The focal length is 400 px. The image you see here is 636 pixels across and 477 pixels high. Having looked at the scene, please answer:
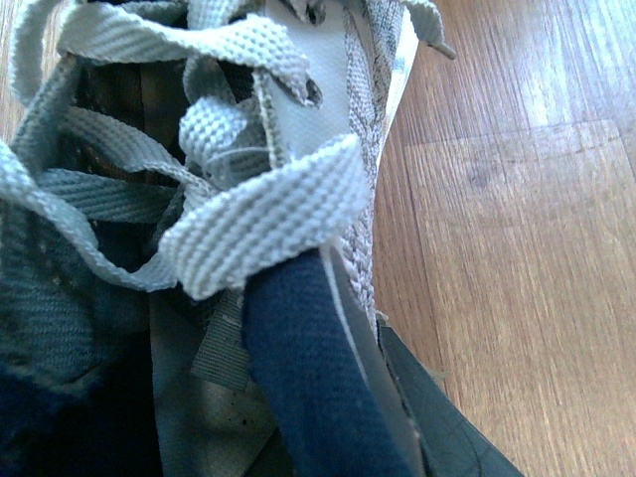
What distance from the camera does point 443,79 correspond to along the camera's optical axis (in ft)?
0.68

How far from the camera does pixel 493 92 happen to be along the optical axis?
202 millimetres

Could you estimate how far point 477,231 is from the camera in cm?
18.2

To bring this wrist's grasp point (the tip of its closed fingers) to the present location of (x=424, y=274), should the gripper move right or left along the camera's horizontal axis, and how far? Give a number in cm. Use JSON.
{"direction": "right", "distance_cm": 3.9}

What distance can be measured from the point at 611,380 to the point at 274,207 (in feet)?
0.57

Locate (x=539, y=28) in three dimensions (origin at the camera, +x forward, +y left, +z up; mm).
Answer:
(211, -119, 116)

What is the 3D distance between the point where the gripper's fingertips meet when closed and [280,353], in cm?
4.8

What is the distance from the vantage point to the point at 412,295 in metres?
0.18

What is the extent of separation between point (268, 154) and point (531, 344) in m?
0.15

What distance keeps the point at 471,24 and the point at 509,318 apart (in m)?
0.16

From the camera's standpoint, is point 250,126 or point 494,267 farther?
point 494,267

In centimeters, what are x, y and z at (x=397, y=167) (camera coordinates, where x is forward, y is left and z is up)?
(19.5, -4.0, 3.8)

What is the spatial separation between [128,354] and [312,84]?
6.7cm

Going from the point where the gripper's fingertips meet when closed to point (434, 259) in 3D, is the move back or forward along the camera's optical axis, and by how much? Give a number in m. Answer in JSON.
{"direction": "forward", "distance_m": 0.078}

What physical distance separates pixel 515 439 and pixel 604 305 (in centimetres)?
6.9

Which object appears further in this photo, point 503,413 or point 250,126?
point 503,413

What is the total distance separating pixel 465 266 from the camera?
178mm

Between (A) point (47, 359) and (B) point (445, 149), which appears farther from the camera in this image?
(B) point (445, 149)

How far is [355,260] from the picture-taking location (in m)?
0.07

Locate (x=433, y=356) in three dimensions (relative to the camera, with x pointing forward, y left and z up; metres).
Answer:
(0.168, -0.049, -0.048)

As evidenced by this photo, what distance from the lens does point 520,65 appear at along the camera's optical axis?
0.675 feet

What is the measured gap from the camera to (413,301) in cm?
17.5

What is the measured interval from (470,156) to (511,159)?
1.9 cm

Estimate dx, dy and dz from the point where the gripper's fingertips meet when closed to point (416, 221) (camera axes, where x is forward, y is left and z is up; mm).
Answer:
(84, -38, 32)

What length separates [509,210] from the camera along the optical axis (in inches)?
7.25
